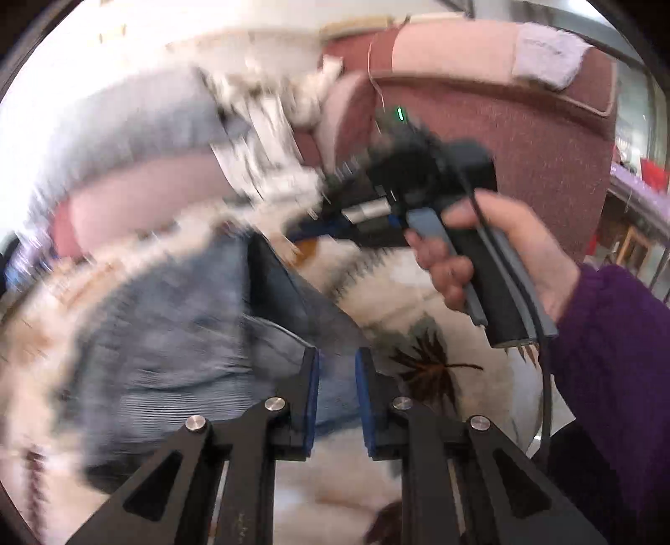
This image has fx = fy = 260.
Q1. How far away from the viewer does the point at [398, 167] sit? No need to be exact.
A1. 0.15 metres

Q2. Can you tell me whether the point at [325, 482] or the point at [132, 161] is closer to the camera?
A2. the point at [325, 482]

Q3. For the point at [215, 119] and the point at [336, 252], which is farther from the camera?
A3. the point at [215, 119]

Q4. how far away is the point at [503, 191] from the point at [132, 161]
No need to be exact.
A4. 0.88 metres

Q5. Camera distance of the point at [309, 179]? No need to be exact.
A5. 0.57 metres

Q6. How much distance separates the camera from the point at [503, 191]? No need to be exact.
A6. 0.47 metres

